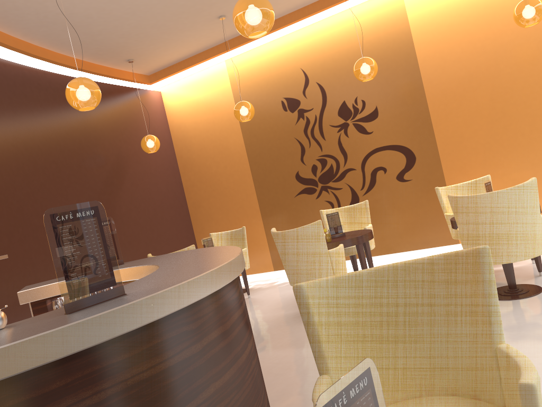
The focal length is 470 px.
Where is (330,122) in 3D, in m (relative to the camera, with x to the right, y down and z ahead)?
(0.94, -1.29, 7.43)

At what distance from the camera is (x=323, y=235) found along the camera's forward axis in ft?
16.2

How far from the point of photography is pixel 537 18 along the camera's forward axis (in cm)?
483

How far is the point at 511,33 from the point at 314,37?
9.14 ft

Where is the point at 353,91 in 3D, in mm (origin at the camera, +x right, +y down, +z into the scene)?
(1263, -1710, 7205)

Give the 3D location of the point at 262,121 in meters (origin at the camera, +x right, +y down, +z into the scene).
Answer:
(-0.14, -1.40, 7.98)

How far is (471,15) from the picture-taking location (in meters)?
6.34

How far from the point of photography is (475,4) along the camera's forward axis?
630 cm

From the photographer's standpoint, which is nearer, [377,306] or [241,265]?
[377,306]

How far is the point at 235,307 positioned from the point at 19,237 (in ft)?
13.3

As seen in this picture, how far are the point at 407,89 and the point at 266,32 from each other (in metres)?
4.00

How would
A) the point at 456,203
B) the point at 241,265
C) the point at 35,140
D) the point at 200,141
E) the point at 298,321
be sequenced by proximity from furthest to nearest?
1. the point at 200,141
2. the point at 35,140
3. the point at 298,321
4. the point at 456,203
5. the point at 241,265

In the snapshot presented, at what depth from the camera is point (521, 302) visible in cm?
402

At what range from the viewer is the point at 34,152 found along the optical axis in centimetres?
600

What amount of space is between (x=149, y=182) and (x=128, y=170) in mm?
495

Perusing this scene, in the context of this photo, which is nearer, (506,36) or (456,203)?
(456,203)

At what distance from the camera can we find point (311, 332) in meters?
1.76

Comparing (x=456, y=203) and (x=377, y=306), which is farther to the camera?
(x=456, y=203)

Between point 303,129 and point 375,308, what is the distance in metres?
6.00

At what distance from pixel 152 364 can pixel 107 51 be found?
20.2 ft

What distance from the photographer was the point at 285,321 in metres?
5.15

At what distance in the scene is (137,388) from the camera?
5.74ft

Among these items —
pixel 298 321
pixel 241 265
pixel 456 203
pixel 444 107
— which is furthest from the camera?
pixel 444 107
